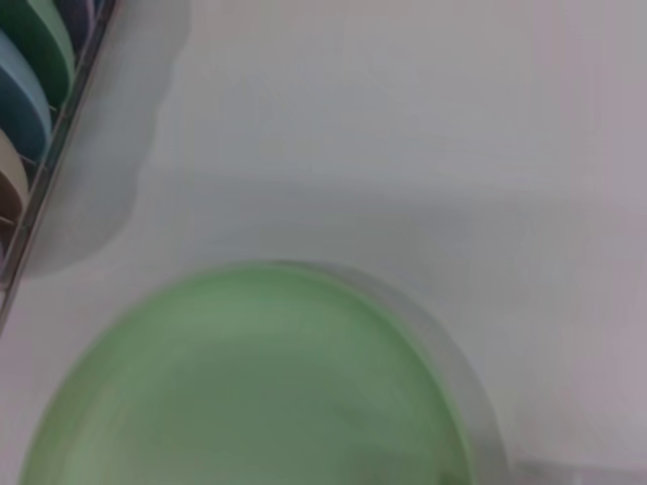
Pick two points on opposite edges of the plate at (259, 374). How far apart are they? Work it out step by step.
True size: about 17.3 cm
Edges: (71, 374), (433, 374)
Apparent size = 433 - 71 = 362 px
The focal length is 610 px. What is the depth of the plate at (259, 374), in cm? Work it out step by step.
Depth = focal length * true size / apparent size = 610 * 17.3 / 362 = 29.2 cm
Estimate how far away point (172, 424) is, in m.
0.294
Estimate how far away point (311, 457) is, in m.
0.273
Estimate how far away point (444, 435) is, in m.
0.256
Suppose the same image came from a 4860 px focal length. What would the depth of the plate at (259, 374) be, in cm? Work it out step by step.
Depth = focal length * true size / apparent size = 4860 * 17.3 / 362 = 232.3 cm
